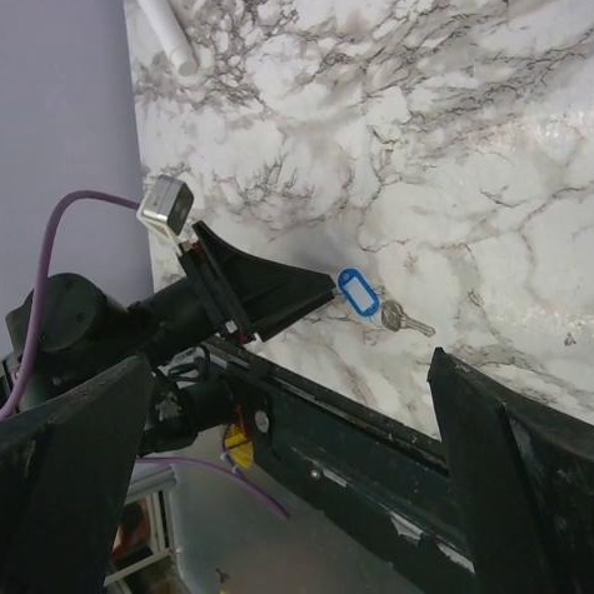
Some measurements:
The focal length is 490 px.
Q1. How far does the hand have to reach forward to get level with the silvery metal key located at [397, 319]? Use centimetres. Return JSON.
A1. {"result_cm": 16.8}

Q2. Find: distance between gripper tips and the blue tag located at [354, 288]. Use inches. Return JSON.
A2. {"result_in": 11.6}

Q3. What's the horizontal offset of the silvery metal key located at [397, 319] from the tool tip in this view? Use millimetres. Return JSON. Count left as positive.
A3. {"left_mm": -80}

